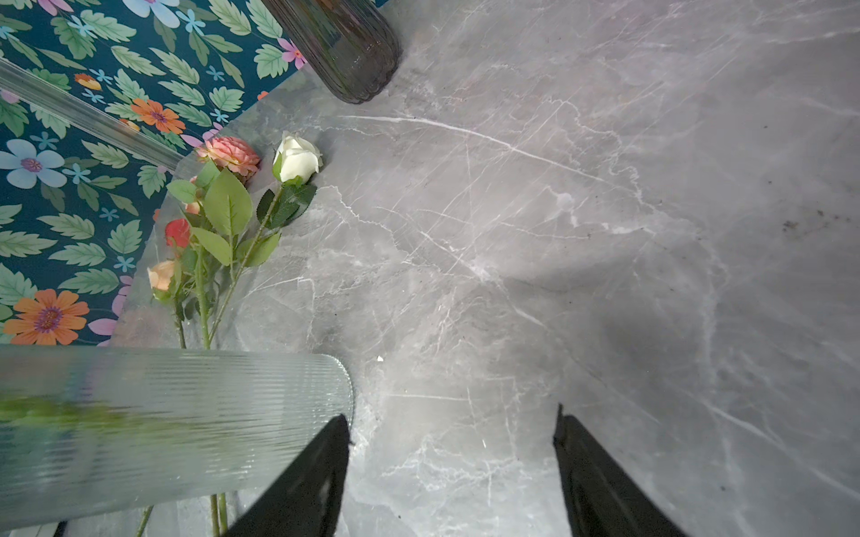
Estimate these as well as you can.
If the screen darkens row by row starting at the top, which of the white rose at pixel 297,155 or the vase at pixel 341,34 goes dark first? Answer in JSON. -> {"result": "the vase"}
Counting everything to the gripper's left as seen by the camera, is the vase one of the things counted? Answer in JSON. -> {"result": "yes"}
